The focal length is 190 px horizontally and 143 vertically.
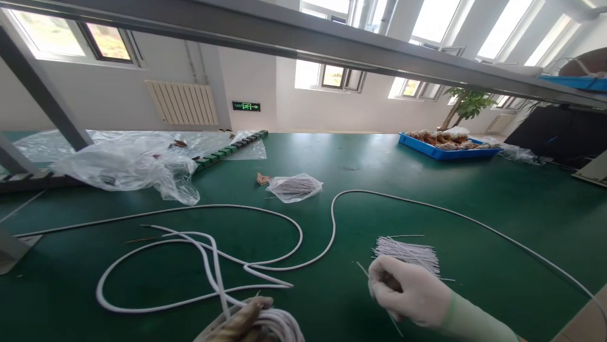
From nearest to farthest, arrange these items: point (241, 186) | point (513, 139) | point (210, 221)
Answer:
point (210, 221)
point (241, 186)
point (513, 139)

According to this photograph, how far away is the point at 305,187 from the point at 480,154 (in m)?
1.100

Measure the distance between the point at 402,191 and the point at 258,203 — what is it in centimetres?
47.3

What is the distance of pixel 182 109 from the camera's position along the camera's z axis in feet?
8.762

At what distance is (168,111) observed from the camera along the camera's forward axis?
269.3cm

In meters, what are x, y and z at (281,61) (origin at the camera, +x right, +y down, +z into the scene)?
(-0.249, -1.723, 2.336)

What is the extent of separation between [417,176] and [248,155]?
713 mm

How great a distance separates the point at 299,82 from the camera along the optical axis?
271.2cm

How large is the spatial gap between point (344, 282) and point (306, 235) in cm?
13.8

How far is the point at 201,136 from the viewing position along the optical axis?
3.175 ft

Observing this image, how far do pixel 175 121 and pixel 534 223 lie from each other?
11.569 ft

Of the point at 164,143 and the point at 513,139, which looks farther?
the point at 513,139

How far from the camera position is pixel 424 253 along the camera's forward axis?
1.217 ft

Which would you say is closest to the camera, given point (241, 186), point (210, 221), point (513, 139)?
point (210, 221)

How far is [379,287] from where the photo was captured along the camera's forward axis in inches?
9.07

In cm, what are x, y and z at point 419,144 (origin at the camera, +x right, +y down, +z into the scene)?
(67.5, -20.7, 102.2)

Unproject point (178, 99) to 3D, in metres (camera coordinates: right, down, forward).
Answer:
(-1.506, -1.159, 2.608)

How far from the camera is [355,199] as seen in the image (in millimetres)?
538

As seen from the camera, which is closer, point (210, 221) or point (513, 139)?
point (210, 221)

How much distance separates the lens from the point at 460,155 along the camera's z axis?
0.925m

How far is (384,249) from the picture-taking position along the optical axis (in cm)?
38.0

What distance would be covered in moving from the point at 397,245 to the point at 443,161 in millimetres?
871

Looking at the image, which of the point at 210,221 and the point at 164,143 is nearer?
the point at 210,221
